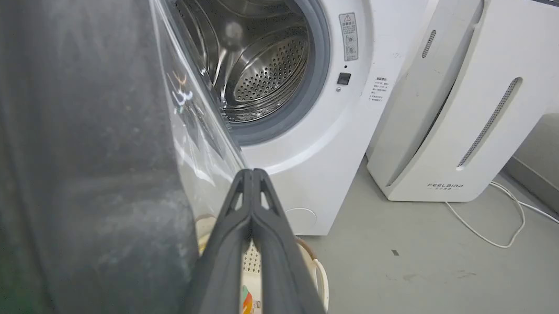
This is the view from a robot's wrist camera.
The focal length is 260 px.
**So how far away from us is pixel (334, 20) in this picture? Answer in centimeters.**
I'd say 44.1 cm.

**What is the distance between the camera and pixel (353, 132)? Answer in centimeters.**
Depth: 55.7 cm.

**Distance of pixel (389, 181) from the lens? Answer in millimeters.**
The camera is 975 mm from pixel (389, 181).

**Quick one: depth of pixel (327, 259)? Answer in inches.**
Roughly 28.6 in.

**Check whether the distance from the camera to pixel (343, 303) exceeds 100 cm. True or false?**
False.

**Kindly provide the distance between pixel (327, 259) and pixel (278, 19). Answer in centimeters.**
Looks like 68.8 cm.

